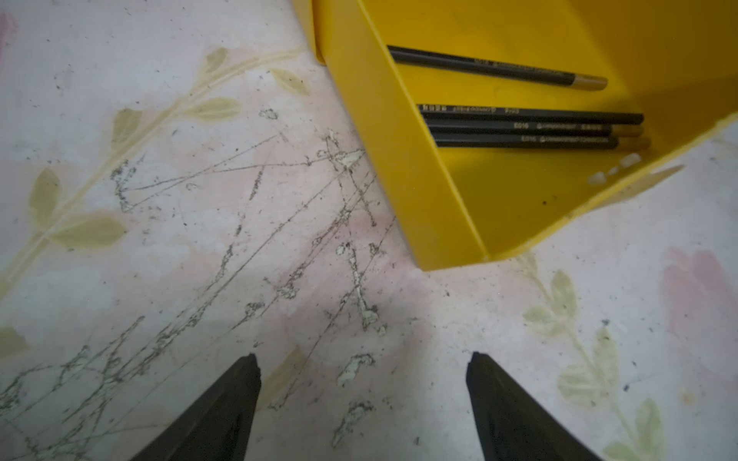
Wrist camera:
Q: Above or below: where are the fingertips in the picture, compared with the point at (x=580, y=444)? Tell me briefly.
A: The fingertips appear above the point at (x=580, y=444) in the picture.
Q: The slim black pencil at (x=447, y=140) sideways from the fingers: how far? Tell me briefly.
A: Something like 4.5 cm to the right.
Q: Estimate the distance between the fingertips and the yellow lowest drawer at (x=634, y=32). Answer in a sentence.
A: Distance is 24.0 cm.
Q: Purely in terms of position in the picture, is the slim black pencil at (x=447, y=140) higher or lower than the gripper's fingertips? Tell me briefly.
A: In the picture, the slim black pencil at (x=447, y=140) appears higher than the gripper's fingertips.
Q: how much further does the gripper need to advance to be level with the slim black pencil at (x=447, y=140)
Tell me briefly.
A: 8.2 cm in the pointing direction.
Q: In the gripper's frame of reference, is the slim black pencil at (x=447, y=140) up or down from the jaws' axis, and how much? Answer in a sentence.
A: The slim black pencil at (x=447, y=140) is 6.3 cm up.
